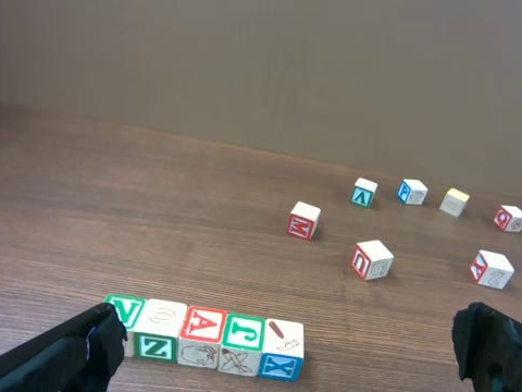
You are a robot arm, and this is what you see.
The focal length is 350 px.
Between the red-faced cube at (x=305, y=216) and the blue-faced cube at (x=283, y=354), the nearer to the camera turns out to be the blue-faced cube.
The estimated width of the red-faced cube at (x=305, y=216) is 3.1 cm.
